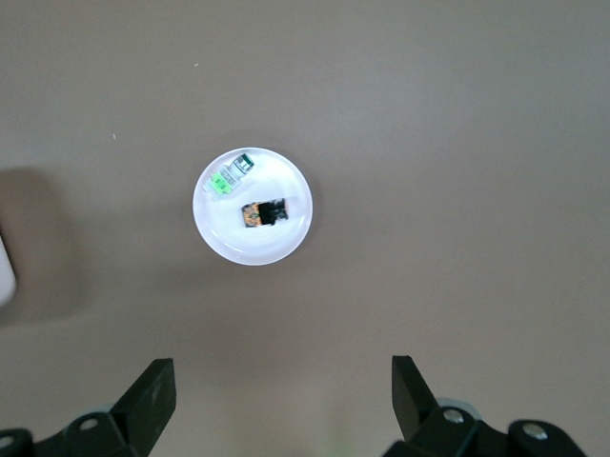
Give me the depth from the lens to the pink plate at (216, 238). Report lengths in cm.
59.0 centimetres
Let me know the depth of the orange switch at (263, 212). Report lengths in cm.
56.0 centimetres
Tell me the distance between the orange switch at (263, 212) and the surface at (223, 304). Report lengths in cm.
17.9 centimetres
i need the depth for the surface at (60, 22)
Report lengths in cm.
53.0 centimetres
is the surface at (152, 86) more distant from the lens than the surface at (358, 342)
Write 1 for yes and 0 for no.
0
